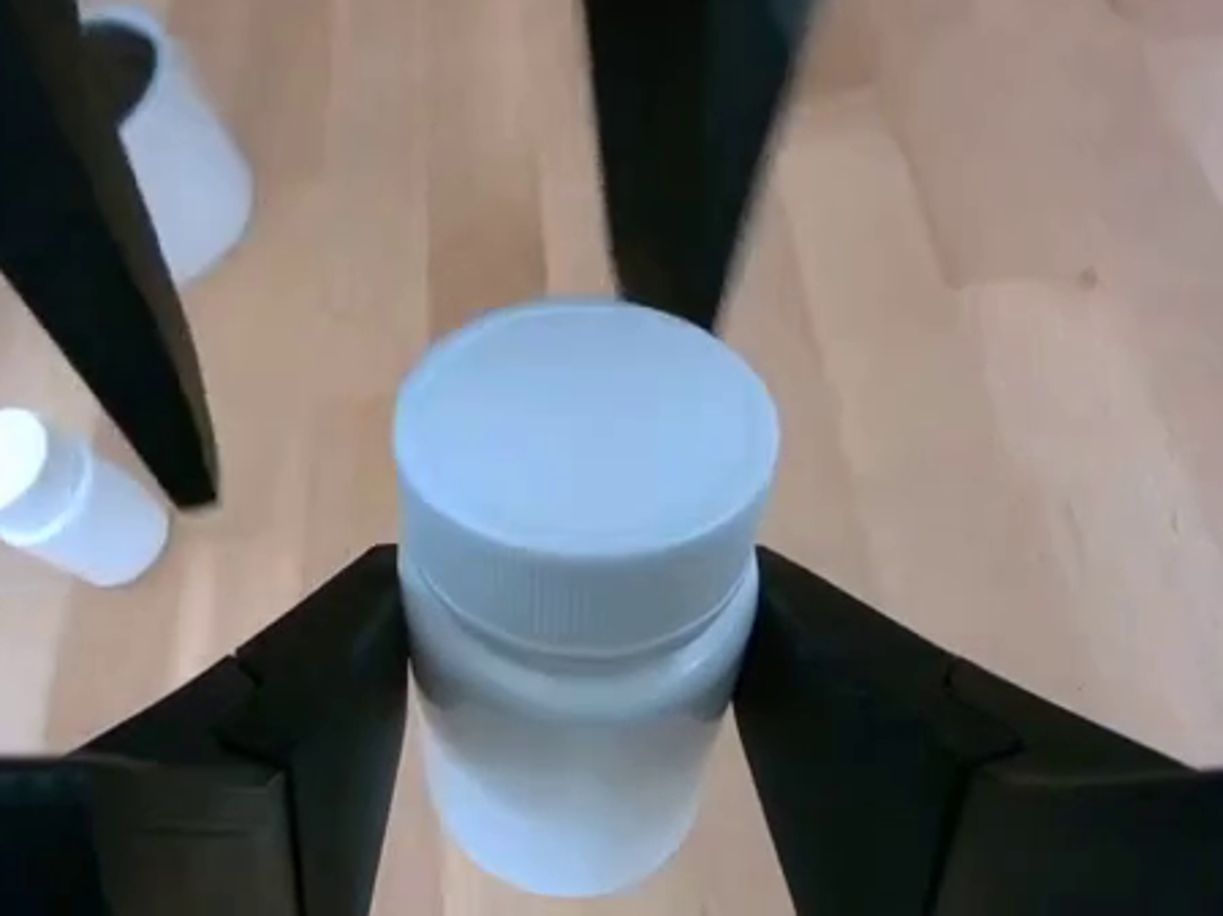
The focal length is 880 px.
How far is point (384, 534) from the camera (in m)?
0.303
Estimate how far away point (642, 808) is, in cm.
9.7
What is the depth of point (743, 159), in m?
0.090
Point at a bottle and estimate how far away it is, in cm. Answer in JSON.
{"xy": [580, 577], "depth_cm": 7.3}
